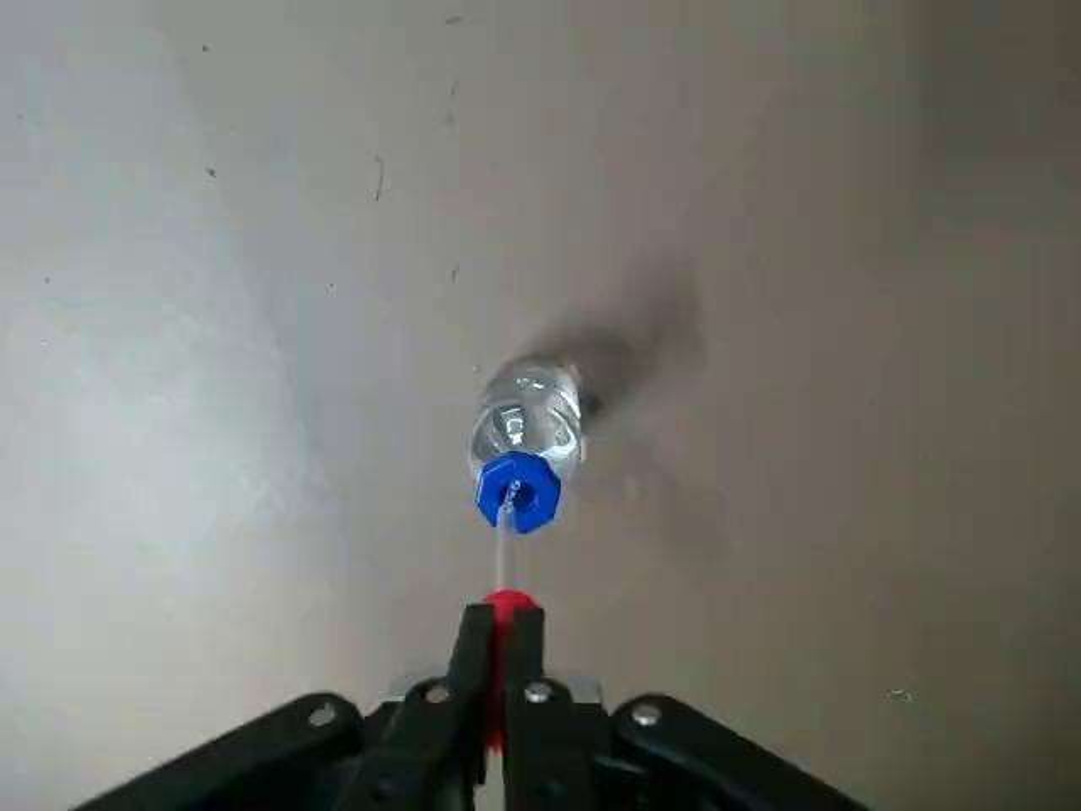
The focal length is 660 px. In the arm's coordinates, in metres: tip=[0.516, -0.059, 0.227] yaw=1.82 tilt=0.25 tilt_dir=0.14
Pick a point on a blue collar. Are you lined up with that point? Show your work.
Blue collar: pixel (522, 494)
Where the gripper would land: (536, 380)
Gap right in the image ≈ -0.004 m
Gap up in the image ≈ -0.027 m
Image right, in the arm's axes = (cos(yaw), sin(yaw)) = (cos(1.82), sin(1.82)) = (-0.247, 0.969)
Image up, in the arm's axes = (-sin(yaw), cos(yaw)) = (-0.969, -0.247)
Move = gap right * image right + gap up * image up = -0.004 * (-0.247, 0.969) + (-0.027) * (-0.969, -0.247) = (0.027, 0.003) m
New position = tip + move = (0.516, -0.059) + (0.027, 0.003) = (0.543, -0.056) m
Distance to move = sqrt(0.027^2 + 0.003^2) = 0.027 m
Lined up (within 0.02 m)? 0.027 >= 0.02, so no
